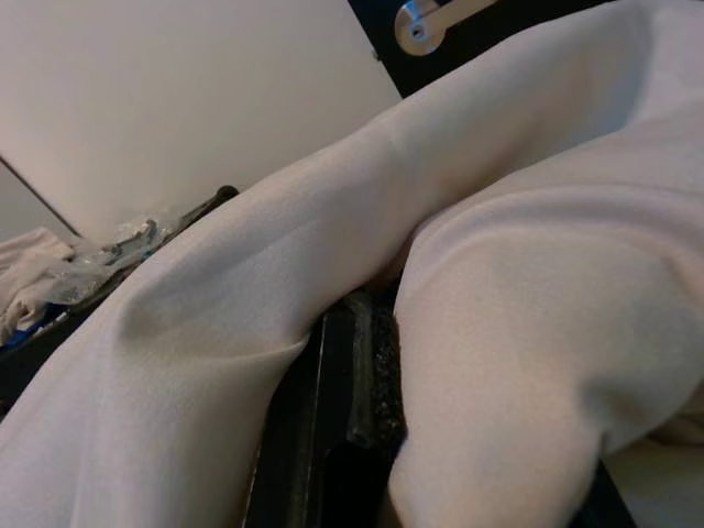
- nearest pick (point (25, 146), point (425, 285)): point (425, 285)
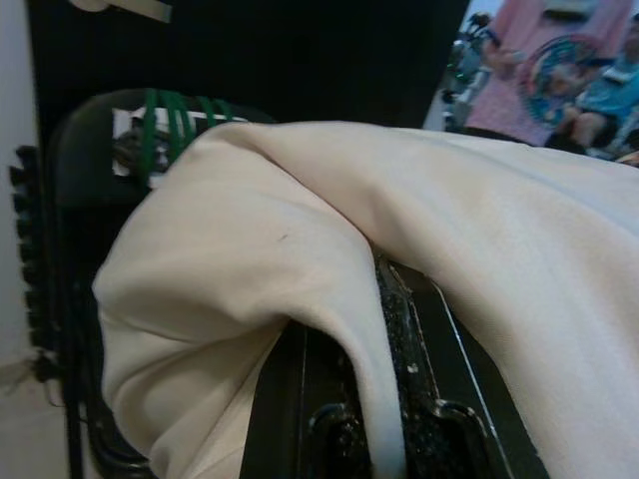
- nearest pick (point (268, 182), point (318, 320)): point (318, 320)
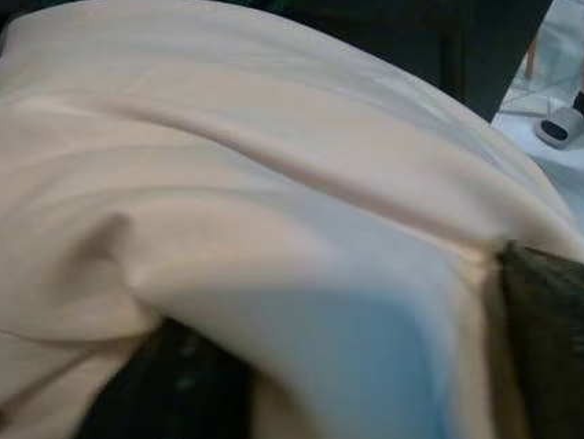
- nearest pick (point (287, 2), point (363, 116)): point (363, 116)
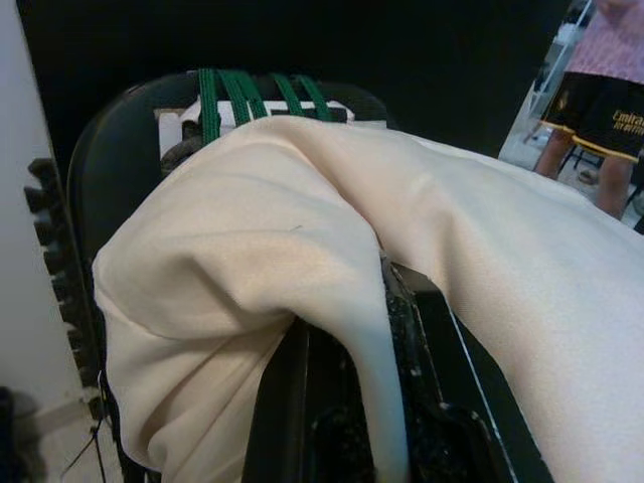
- nearest pick (point (622, 228), point (50, 391)): point (622, 228)
